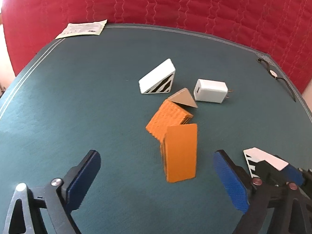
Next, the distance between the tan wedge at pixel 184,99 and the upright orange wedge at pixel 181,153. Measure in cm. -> 7 centimeters
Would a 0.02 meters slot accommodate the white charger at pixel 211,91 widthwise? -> no
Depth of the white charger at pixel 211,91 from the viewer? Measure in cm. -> 19 centimeters
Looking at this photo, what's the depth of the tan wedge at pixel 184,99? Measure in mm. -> 172 millimeters
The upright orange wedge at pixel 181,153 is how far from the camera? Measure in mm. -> 128 millimeters
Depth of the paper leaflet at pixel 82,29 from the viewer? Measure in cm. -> 34 centimeters
